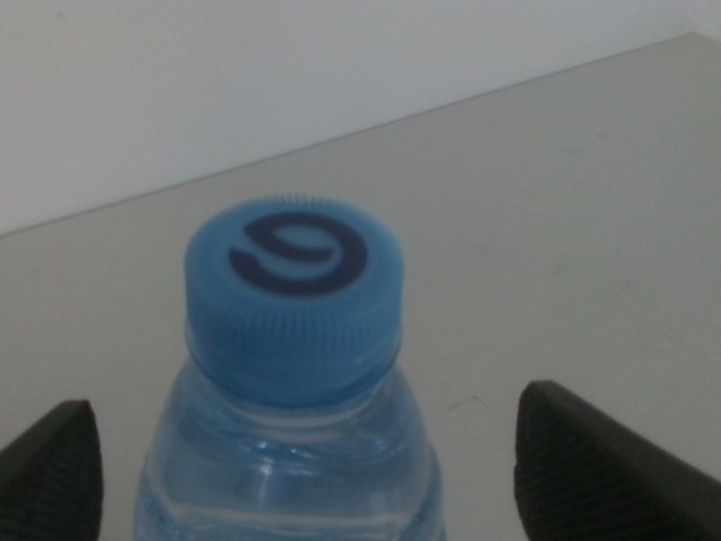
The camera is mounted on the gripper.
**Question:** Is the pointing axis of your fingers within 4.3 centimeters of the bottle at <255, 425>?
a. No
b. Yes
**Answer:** a

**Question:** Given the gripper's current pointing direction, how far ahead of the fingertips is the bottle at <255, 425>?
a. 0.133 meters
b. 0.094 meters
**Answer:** a

